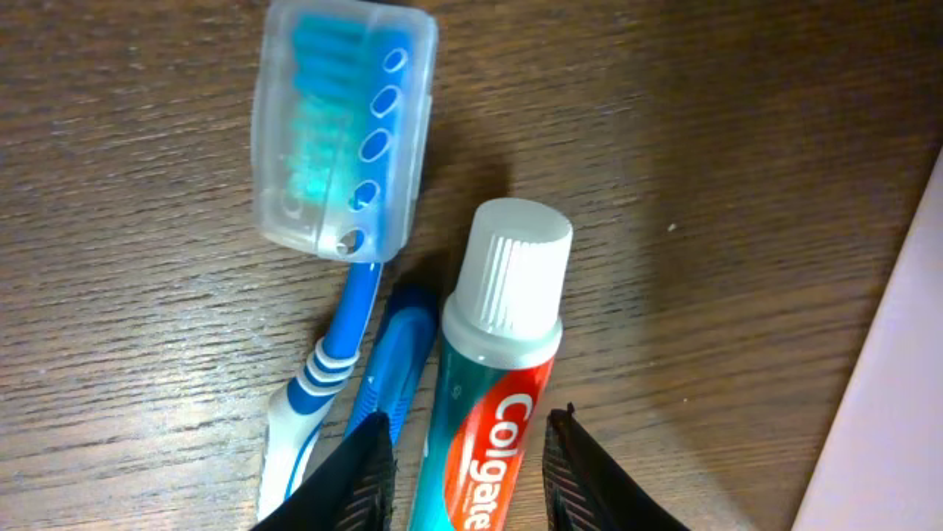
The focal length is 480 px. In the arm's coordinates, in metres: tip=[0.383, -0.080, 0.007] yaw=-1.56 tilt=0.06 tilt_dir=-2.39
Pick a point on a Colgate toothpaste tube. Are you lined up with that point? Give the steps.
Colgate toothpaste tube: pixel (494, 368)
Spot straight below the gripper: (468, 435)
Offset right in the picture ≈ 0.003 m
Offset up in the picture ≈ 0.024 m
Picture right, in the arm's axes = (cos(yaw), sin(yaw)) = (cos(-1.56), sin(-1.56)) = (0.011, -1.000)
Picture up, in the arm's axes = (-sin(yaw), cos(yaw)) = (1.000, 0.011)
Move = offset right · picture right + offset up · picture up = 0.003 · (0.011, -1.000) + 0.024 · (1.000, 0.011) = (0.024, -0.003) m
Goal = tip + move = (0.383, -0.080) + (0.024, -0.003) = (0.407, -0.083) m
Length of the move = √(0.024² + (-0.003)²) = 0.024 m
Lined up (within 0.02 m)? 0.024 ≥ 0.02, so no
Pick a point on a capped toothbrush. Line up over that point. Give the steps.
Capped toothbrush: pixel (342, 133)
Spot straight below the gripper: (468, 435)
Offset right in the picture ≈ -0.017 m
Offset up in the picture ≈ 0.060 m
Picture right, in the arm's axes = (cos(yaw), sin(yaw)) = (cos(-1.56), sin(-1.56)) = (0.011, -1.000)
Picture up, in the arm's axes = (-sin(yaw), cos(yaw)) = (1.000, 0.011)
Move = offset right · picture right + offset up · picture up = -0.017 · (0.011, -1.000) + 0.060 · (1.000, 0.011) = (0.060, 0.018) m
Goal = tip + move = (0.383, -0.080) + (0.060, 0.018) = (0.443, -0.062) m
Length of the move = √(0.060² + 0.018²) = 0.063 m
Already lined up (within 0.02 m)? 0.063 ≥ 0.02, so no
